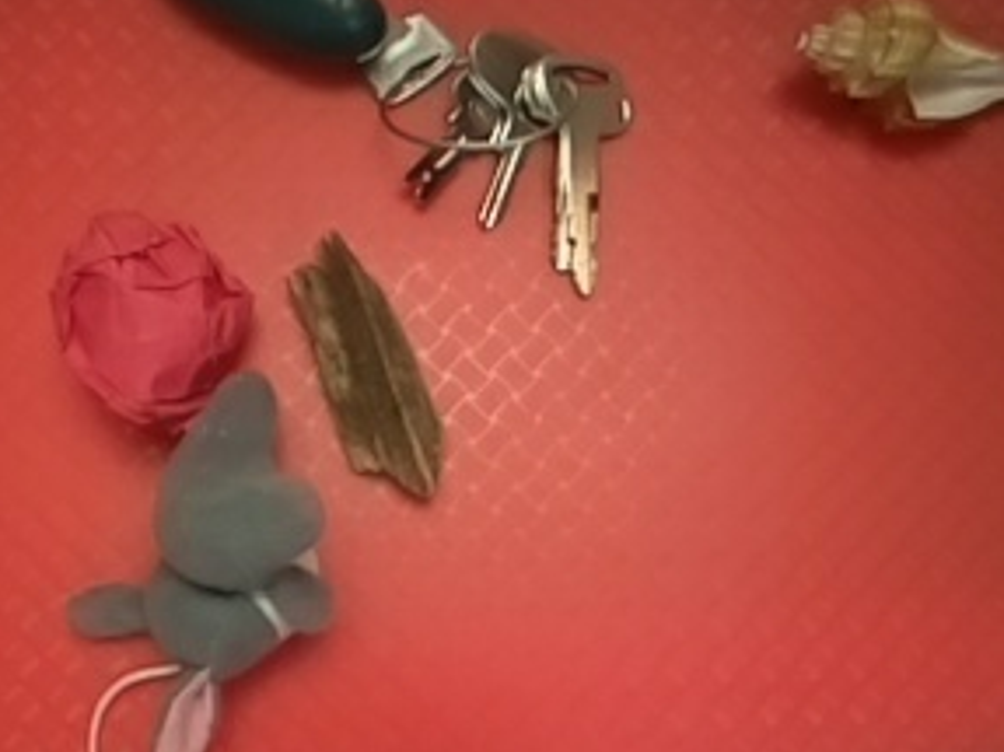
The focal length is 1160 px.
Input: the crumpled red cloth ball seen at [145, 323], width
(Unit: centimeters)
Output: ~4.8 centimeters.
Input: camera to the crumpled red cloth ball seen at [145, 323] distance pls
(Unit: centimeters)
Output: ~27.7 centimeters.
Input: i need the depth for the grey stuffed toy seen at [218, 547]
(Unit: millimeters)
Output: ~273 millimeters.
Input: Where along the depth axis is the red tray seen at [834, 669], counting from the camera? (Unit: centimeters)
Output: ~29.5 centimeters.
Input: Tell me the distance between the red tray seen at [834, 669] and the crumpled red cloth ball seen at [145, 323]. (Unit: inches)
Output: ~7.6 inches.
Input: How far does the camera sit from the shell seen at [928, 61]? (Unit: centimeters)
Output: ~28.9 centimeters.
